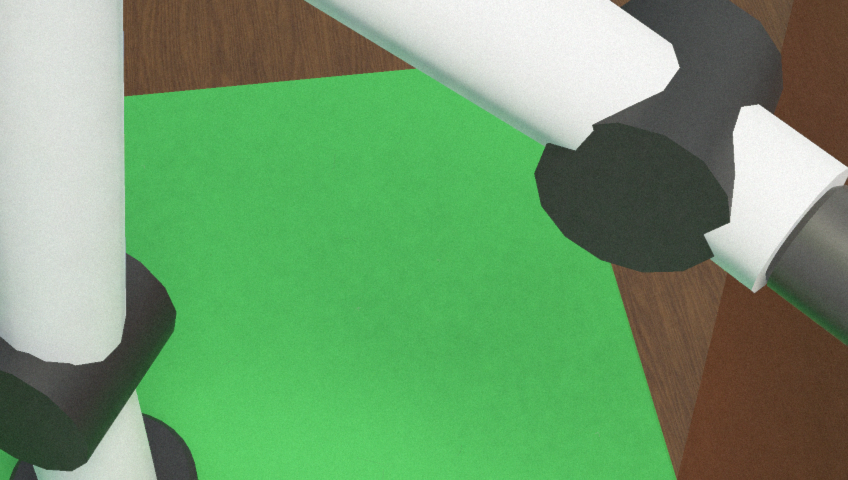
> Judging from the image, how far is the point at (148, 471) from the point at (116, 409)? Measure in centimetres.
9.6 centimetres
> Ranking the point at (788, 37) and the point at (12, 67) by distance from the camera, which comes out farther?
the point at (788, 37)
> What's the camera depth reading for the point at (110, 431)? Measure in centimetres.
75.1 centimetres
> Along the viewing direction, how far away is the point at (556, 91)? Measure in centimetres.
55.3 centimetres
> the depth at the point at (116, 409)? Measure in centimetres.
72.5 centimetres
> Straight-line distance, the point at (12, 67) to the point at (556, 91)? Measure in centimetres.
19.9 centimetres
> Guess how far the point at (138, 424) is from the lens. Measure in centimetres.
78.0 centimetres
